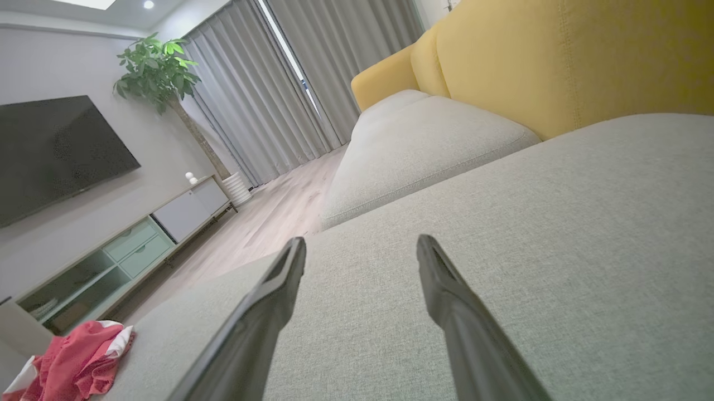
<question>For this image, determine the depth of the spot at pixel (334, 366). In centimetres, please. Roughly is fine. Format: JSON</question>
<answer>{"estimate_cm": 23}</answer>
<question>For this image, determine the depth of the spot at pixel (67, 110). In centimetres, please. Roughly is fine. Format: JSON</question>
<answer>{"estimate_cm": 210}</answer>
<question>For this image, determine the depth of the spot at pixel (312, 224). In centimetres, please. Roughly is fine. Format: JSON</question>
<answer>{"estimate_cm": 172}</answer>
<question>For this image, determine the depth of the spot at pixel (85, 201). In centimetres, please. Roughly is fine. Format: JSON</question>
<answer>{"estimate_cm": 209}</answer>
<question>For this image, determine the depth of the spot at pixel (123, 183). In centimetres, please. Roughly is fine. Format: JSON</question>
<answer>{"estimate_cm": 244}</answer>
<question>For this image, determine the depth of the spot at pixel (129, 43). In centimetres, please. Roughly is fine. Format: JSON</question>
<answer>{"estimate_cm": 300}</answer>
